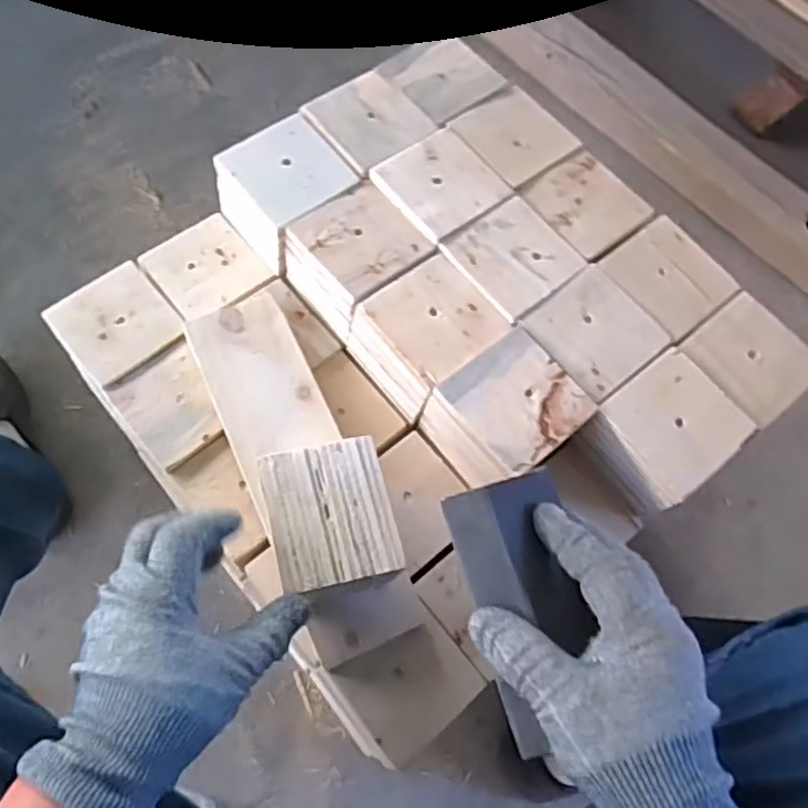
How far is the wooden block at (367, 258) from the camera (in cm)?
58.8
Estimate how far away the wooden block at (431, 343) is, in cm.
56.5
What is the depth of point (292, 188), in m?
0.576
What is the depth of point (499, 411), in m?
0.502
